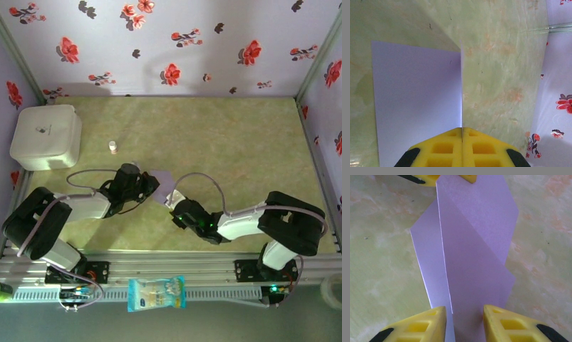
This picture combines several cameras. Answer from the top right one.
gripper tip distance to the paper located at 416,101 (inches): 2.0
